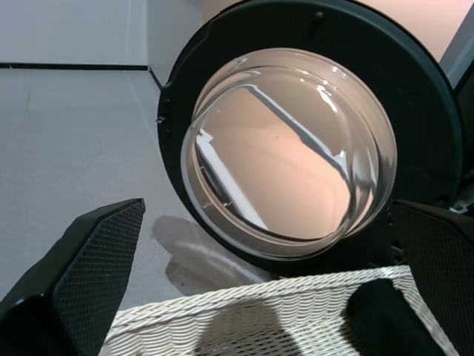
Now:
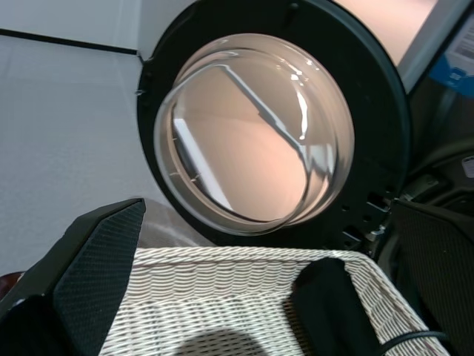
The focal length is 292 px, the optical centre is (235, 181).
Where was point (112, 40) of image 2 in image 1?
[122, 59]
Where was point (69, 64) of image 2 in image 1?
[84, 89]
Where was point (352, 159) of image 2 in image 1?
[396, 168]
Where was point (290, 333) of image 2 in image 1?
out of view
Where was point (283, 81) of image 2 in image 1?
[314, 96]
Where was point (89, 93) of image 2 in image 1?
[105, 115]
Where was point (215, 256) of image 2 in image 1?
[262, 294]
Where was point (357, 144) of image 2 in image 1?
[402, 155]
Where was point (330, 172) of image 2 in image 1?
[374, 187]
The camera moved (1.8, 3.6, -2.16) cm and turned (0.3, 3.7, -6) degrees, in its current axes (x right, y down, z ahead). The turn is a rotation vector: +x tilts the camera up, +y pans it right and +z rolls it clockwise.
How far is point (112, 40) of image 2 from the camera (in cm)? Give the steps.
Match in image 1: (122, 59)
Lens distortion: small
Corrected for the turn = (122, 59) rotated by (-0.3, -3.7, 6) degrees = (114, 45)
Shift in y = 45 − 40 = 5 px, too small to triangulate
Estimated depth ≈ 146.0 cm
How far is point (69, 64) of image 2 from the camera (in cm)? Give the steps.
Match in image 1: (84, 89)
Lens distortion: small
Corrected for the turn = (84, 89) rotated by (-0.3, -3.7, 6) degrees = (70, 71)
Shift in y = 71 − 64 = 7 px, too small to triangulate
Estimated depth ≈ 123.7 cm
